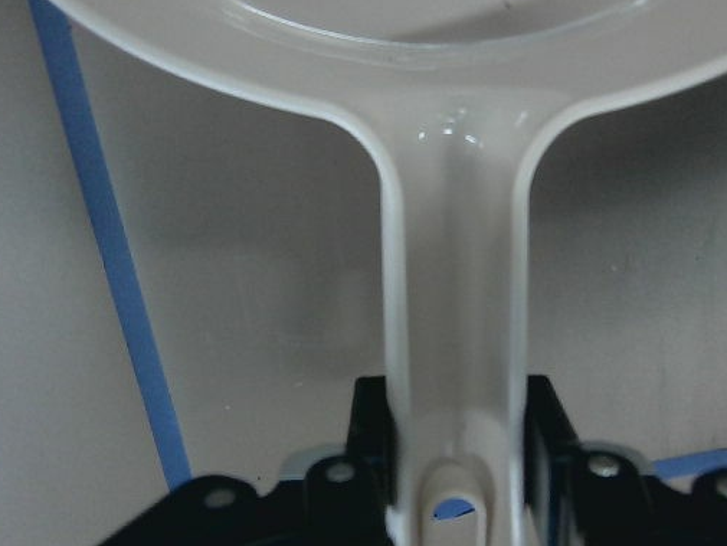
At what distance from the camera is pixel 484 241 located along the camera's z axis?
5.88 inches

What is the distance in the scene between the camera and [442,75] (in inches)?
6.54

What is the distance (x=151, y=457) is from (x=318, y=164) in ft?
0.418

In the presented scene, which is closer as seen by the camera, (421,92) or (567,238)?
(421,92)

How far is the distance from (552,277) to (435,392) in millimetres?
104

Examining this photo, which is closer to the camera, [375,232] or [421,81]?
[421,81]

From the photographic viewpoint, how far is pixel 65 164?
223 millimetres

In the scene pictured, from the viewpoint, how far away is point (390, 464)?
0.145m

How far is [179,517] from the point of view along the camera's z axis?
0.102 meters

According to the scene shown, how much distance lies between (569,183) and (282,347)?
117 millimetres

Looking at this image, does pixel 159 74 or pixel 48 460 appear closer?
pixel 159 74

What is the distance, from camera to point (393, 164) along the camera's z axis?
0.145m

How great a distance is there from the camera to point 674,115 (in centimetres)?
22.2

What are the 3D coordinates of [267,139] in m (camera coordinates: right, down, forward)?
(-0.032, -0.044, 0.222)

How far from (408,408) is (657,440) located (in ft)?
0.535

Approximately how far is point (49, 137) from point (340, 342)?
11.8 centimetres

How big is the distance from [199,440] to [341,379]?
0.191 feet

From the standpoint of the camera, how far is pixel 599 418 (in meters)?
0.260

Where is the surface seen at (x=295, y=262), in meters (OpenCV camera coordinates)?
(-0.023, -0.004, 0.236)

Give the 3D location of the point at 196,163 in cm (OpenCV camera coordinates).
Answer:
(-5.5, -3.6, 22.4)

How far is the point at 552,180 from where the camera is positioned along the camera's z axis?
0.229m

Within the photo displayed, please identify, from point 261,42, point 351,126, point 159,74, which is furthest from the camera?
point 159,74

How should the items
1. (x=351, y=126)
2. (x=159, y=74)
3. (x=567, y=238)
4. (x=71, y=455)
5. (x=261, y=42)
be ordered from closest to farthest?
(x=351, y=126) < (x=261, y=42) < (x=159, y=74) < (x=567, y=238) < (x=71, y=455)
